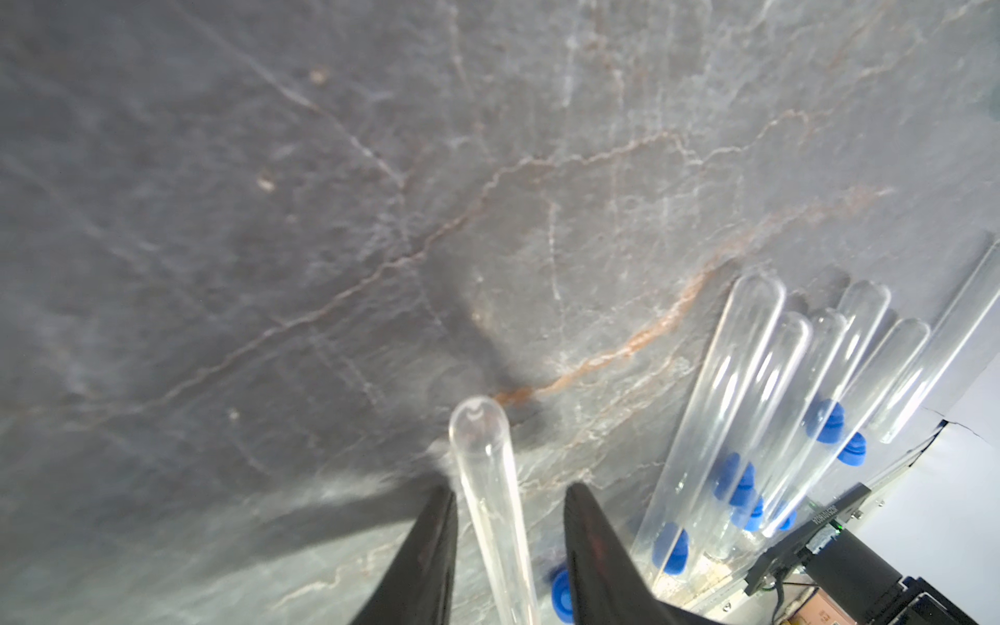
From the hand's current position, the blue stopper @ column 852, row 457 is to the right.
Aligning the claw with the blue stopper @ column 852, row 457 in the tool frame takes 0.24 m to the right and 0.11 m down.
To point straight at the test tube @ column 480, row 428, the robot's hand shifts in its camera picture up.
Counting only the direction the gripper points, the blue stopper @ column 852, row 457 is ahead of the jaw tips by 0.11 m.
